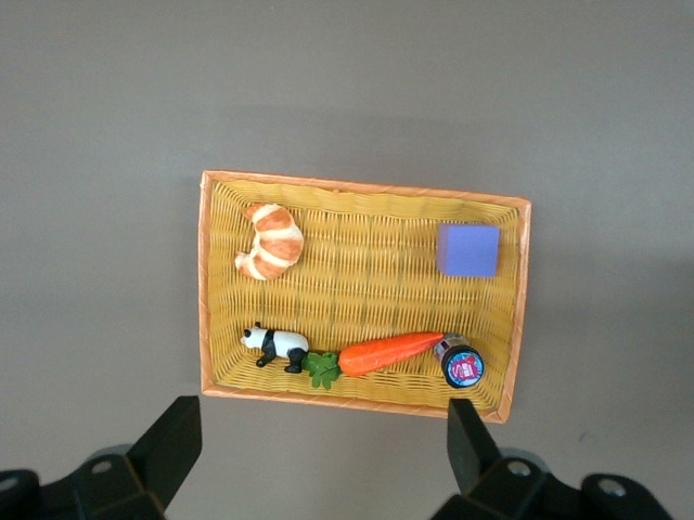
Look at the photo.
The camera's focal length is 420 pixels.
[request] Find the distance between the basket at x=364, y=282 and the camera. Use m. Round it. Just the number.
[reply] 0.57
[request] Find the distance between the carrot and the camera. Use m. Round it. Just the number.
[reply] 0.55
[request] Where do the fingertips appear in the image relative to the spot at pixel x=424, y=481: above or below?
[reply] above
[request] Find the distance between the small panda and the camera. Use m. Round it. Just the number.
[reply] 0.56
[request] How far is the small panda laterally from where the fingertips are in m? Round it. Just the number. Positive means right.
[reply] -0.09
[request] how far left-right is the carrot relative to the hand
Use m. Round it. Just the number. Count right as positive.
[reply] +0.02
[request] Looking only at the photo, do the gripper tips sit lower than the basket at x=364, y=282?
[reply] yes
